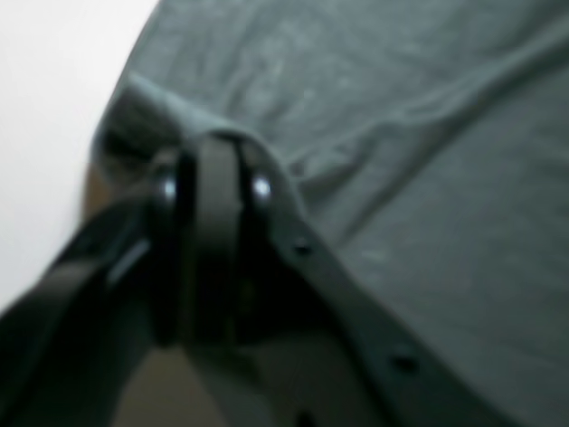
* **farther item, pixel <343, 407> vs pixel <147, 421>:** Pixel <147, 421>
* **pixel <154, 422> depth:** 7.5 inches
* **farther from viewpoint pixel <367, 357> vs pixel <47, 32>:** Pixel <47, 32>
* **closest between pixel <17, 214> and pixel <24, 28>:** Pixel <17, 214>
* **Euclidean distance pixel <47, 32> to pixel <17, 214>:** 4.5 inches
* **Distance (pixel <367, 357>, pixel <343, 407>):** 0.3 inches
